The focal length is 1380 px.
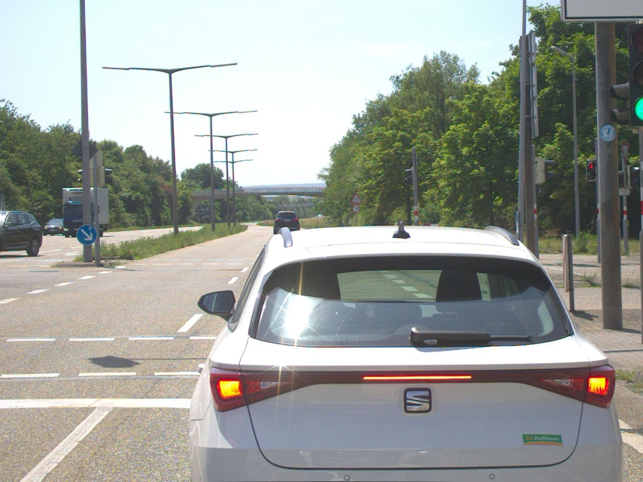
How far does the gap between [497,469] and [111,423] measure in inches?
225

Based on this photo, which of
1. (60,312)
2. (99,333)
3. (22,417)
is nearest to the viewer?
(22,417)

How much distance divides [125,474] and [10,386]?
4.44m

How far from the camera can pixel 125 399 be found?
11.2 meters

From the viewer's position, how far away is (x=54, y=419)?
1002 centimetres

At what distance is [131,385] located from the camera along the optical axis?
475 inches

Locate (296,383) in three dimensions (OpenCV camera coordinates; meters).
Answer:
(-0.09, 0.49, 4.77)

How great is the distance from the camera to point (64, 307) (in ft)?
72.1

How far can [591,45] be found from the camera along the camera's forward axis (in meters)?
60.9

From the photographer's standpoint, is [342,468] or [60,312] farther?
[60,312]

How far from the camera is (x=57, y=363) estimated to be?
13.9m

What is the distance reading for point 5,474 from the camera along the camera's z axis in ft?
26.3

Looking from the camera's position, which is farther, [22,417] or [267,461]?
[22,417]

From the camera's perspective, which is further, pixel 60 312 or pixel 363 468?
pixel 60 312

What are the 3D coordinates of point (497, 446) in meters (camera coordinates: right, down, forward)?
(0.60, 0.70, 4.73)

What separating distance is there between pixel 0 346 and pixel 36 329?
2.33 m

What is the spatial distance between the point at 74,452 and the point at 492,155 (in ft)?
188

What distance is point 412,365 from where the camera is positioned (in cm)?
480

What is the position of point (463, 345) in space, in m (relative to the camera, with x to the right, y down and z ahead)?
(0.50, 0.37, 4.85)

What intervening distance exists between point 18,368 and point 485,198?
2163 inches

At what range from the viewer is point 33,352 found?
14989 mm

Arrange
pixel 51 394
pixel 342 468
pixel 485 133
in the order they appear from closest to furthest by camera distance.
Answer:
1. pixel 342 468
2. pixel 51 394
3. pixel 485 133

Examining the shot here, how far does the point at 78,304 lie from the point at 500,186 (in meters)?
43.6
